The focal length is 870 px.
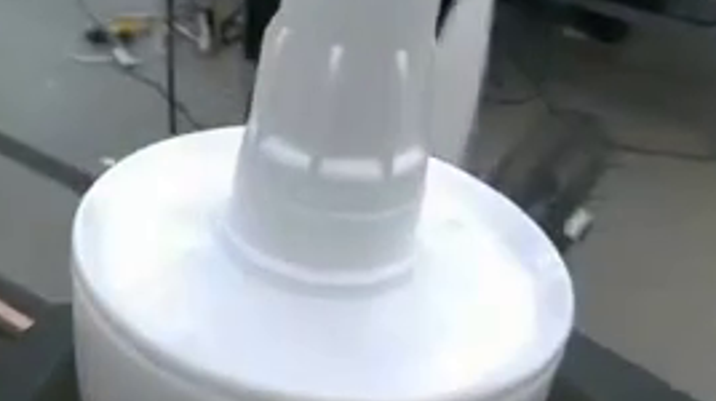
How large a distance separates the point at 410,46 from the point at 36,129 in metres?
2.155

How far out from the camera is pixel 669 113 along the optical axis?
265.9cm

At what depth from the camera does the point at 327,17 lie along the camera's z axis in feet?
0.239

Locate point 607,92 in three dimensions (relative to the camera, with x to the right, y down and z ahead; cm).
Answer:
(71.0, -31.8, 270.9)

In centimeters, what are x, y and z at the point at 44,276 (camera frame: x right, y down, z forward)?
(-62.8, 15.3, 165.4)

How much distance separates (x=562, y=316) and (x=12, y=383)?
5.2 centimetres

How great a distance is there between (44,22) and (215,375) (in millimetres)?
2700

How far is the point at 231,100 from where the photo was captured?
7.694 ft

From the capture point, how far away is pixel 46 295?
161.2cm

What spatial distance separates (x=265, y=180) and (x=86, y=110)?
7.273 feet

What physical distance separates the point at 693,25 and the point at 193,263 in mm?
2711

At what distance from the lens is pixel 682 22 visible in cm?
257.5

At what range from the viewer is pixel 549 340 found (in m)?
0.082

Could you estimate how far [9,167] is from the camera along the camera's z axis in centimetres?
192.4

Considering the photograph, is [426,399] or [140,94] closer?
[426,399]

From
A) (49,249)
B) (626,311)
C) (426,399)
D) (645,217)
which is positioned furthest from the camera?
(645,217)

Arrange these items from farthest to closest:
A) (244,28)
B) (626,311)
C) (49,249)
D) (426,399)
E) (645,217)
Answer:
(244,28) → (645,217) → (626,311) → (49,249) → (426,399)

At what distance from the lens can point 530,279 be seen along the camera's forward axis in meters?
0.089

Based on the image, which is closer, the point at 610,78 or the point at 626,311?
the point at 626,311

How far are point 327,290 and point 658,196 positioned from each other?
7.649 ft

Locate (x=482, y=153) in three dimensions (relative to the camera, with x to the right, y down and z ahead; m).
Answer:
(0.303, -0.120, 2.317)

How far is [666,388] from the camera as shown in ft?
0.278
